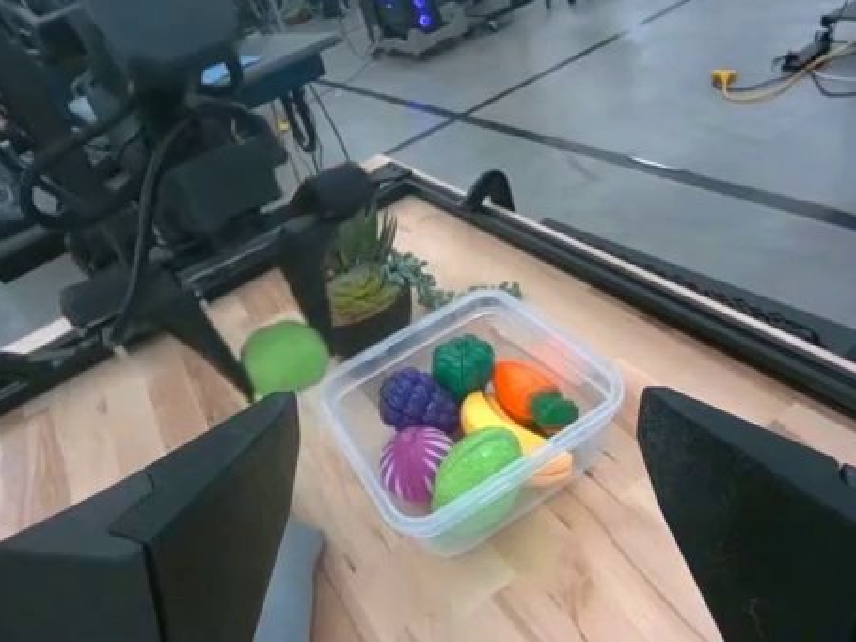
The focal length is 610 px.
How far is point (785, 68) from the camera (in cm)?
287.5
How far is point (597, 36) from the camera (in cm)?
402.8
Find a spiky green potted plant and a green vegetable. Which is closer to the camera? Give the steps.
Spiky green potted plant: pixel (364, 275), depth ≈ 54.2 cm
Green vegetable: pixel (283, 358), depth ≈ 34.3 cm
Depths: 34.3 < 54.2
Answer: green vegetable
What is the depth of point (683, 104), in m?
2.89
